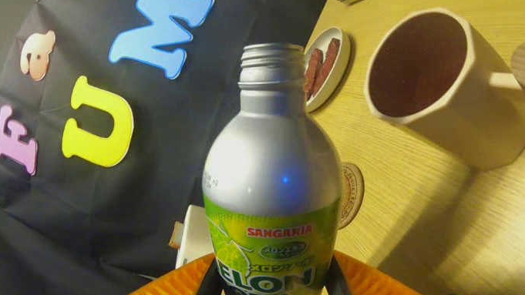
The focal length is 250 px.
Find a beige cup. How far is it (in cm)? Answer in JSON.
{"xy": [452, 92], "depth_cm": 8.6}
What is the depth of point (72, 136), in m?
0.667
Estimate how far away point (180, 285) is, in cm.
9.9
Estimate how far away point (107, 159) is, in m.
0.709
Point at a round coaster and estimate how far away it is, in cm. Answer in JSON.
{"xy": [352, 192], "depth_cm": 30.4}
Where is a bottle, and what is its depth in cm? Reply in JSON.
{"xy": [271, 177], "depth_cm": 8.5}
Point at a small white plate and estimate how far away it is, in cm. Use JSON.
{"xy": [335, 79], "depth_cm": 42.1}
